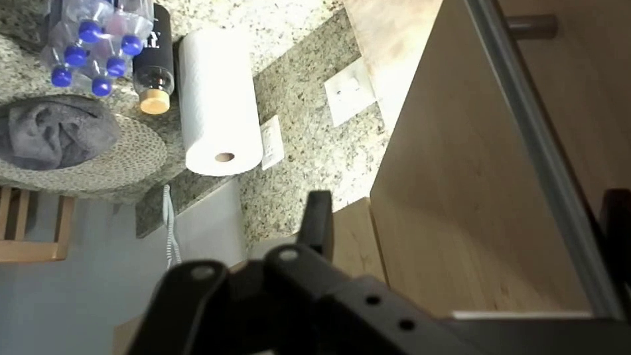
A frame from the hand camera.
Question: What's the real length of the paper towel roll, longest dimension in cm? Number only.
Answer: 32.5

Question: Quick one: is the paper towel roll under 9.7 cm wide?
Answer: No

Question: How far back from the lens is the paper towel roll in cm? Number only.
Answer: 97.0

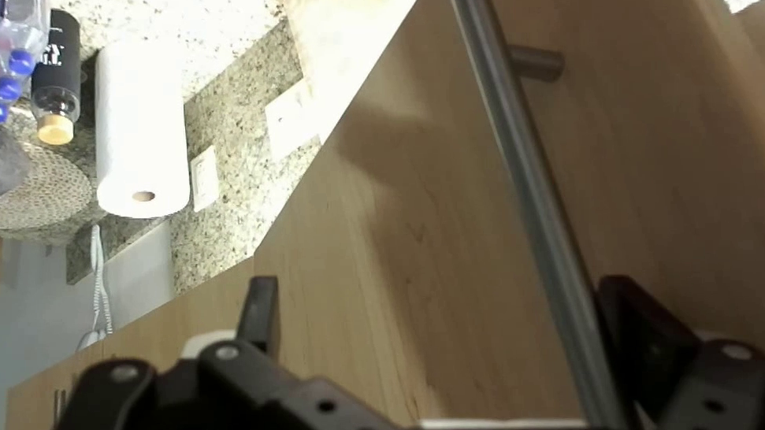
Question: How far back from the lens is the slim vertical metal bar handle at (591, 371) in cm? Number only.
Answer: 13.5

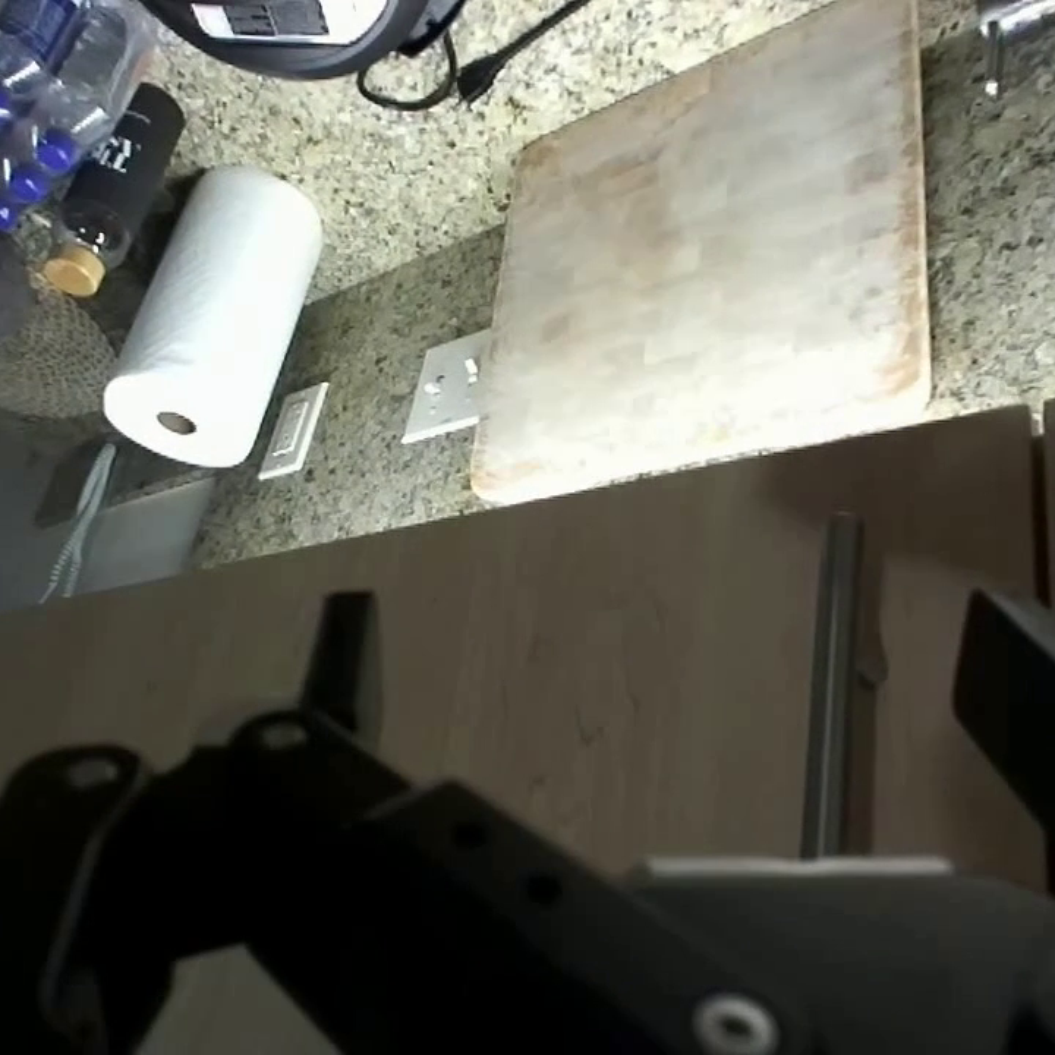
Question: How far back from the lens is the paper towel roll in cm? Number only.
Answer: 108.3

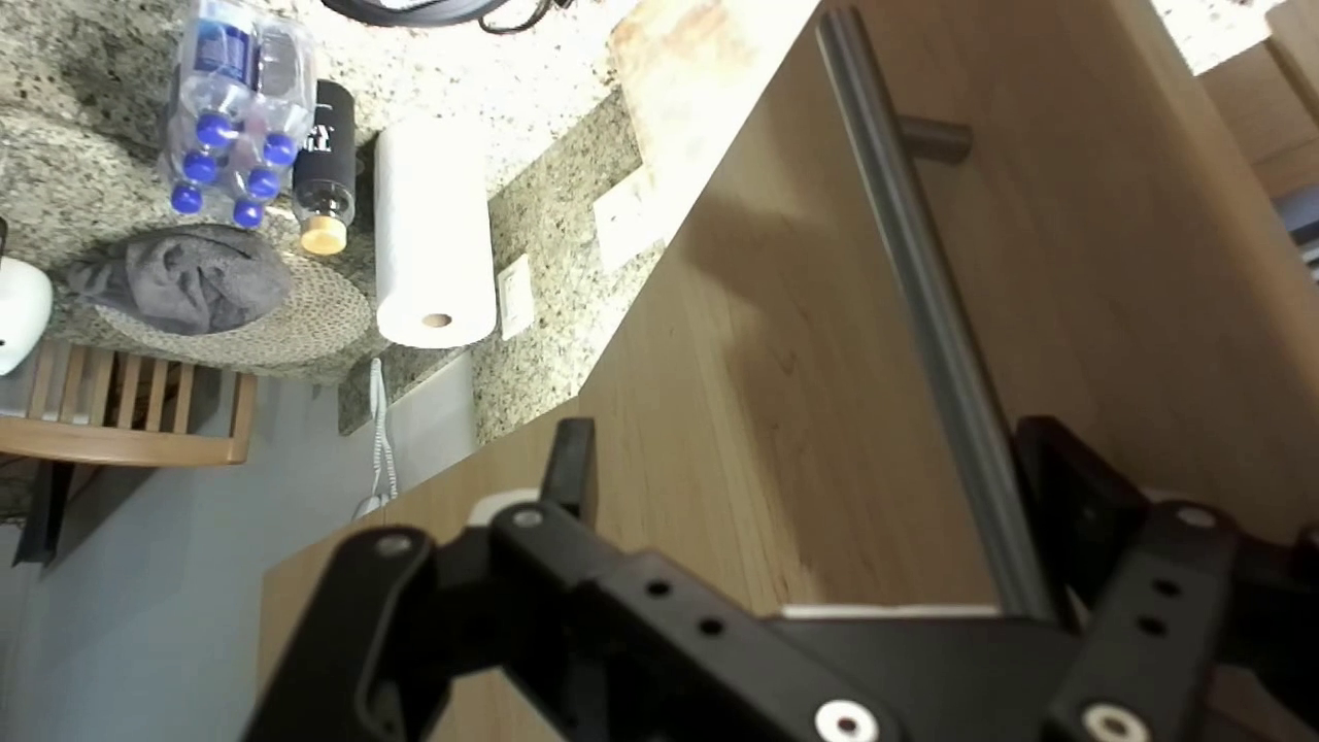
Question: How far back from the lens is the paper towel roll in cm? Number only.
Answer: 99.9

